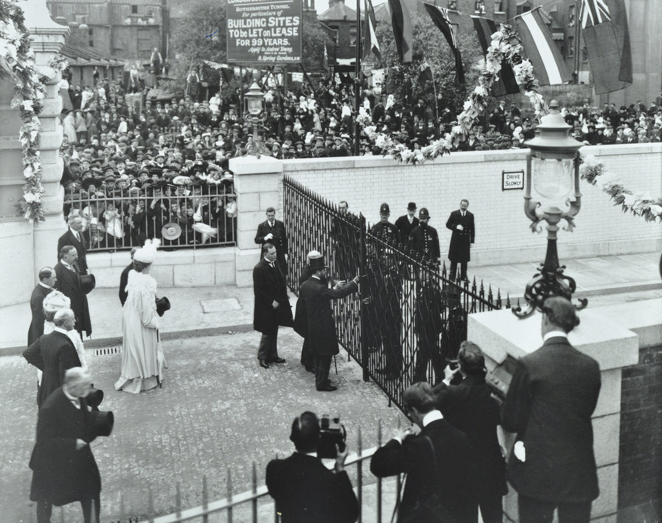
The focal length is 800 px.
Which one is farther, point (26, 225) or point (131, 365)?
point (26, 225)

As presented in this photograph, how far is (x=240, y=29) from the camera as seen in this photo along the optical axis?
23.7 m

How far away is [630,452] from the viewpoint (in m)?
5.82

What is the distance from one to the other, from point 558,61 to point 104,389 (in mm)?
8417

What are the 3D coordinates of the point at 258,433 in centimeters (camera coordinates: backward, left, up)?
(-872, 78, -187)

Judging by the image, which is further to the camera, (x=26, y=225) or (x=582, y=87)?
(x=582, y=87)

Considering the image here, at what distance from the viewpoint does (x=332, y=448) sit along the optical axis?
4609 millimetres

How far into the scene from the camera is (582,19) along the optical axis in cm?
1127

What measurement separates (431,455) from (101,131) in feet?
86.5

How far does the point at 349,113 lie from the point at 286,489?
86.0ft

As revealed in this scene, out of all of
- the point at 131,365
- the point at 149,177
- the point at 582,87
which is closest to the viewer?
the point at 131,365

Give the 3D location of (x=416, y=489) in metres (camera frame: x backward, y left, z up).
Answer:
(-4.72, -0.50, -1.34)

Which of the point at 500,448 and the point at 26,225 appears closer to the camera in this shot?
the point at 500,448

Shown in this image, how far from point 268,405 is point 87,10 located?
202ft

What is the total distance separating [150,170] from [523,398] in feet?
43.4

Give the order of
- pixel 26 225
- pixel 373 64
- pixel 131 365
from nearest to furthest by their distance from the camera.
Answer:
pixel 131 365
pixel 26 225
pixel 373 64

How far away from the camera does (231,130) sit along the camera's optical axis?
26.8m

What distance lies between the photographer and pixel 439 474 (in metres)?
4.66

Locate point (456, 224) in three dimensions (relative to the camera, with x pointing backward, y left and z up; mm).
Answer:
(-15172, -2381, 704)

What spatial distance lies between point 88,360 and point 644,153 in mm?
12896

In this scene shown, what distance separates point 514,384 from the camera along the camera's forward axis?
4.72 metres

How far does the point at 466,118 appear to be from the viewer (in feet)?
48.8

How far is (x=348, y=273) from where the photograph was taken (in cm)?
1099
